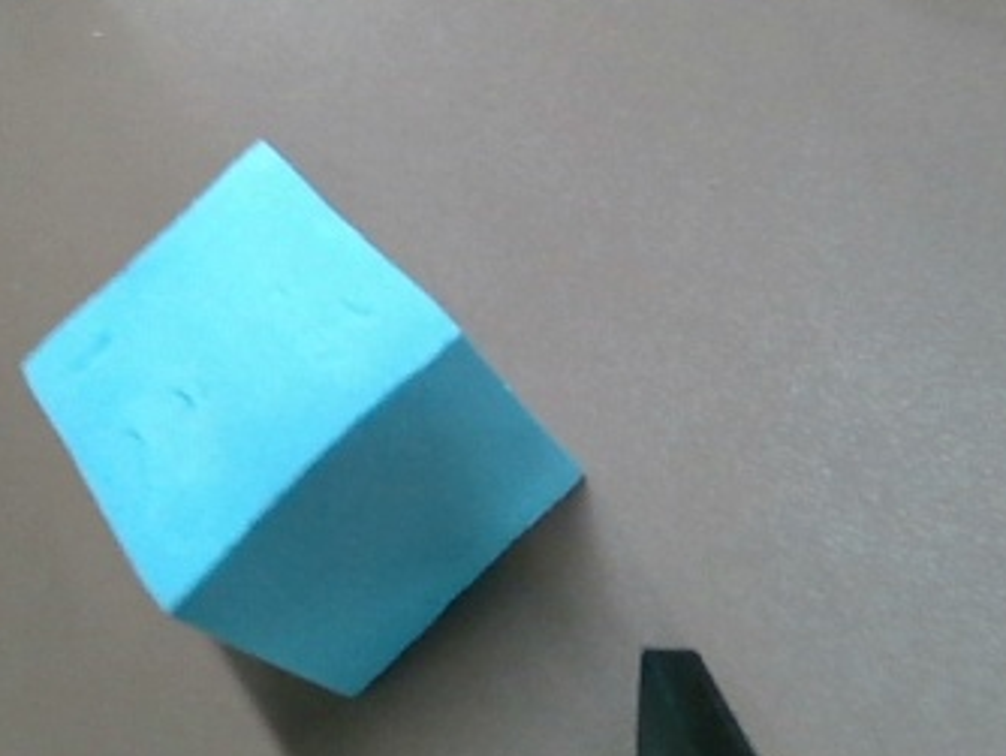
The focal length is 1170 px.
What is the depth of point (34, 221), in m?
0.327
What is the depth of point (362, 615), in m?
0.201
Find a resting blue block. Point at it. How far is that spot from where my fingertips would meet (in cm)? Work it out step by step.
Where the fingertips would meet: pixel (307, 672), depth ~ 16.4 cm
Resting blue block: pixel (305, 462), depth ~ 17.1 cm
Ahead = object depth - fingertip depth = 17.1 - 16.4 = 0.7 cm
Right of the fingertips ~ -0.1 cm
Down from the fingertips ~ -2.8 cm
Distance = sqrt(ahead**2 + right**2 + down**2) = sqrt(0.7**2 + (-0.1)**2 + (-2.8)**2) = 2.9 cm
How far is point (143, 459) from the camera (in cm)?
18.5
